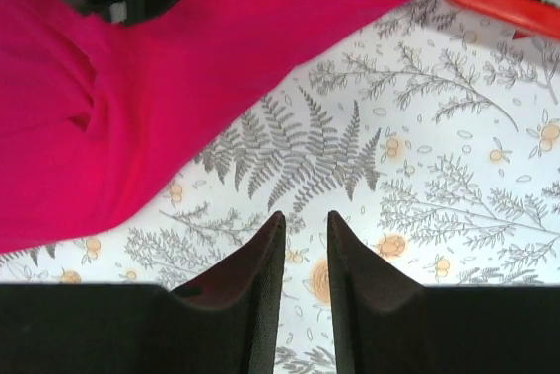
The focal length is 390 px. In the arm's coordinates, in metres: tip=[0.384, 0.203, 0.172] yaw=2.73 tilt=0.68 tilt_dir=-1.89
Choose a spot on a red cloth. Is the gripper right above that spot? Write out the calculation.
Red cloth: at (105, 108)
Where the gripper would land: (323, 154)
Gap right in the image ≈ -0.169 m
Gap up in the image ≈ 0.037 m
Image right, in the arm's axes = (cos(yaw), sin(yaw)) = (cos(2.73), sin(2.73)) = (-0.916, 0.400)
Image up, in the arm's axes = (-sin(yaw), cos(yaw)) = (-0.400, -0.916)
Move = gap right · image right + gap up · image up = -0.169 · (-0.916, 0.400) + 0.037 · (-0.400, -0.916) = (0.140, -0.101) m
Target = tip + move = (0.384, 0.203) + (0.140, -0.101) = (0.524, 0.102) m
Length of the move = √(0.140² + (-0.101)²) = 0.173 m
Lined up (within 0.02 m)? 0.173 ≥ 0.02, so no
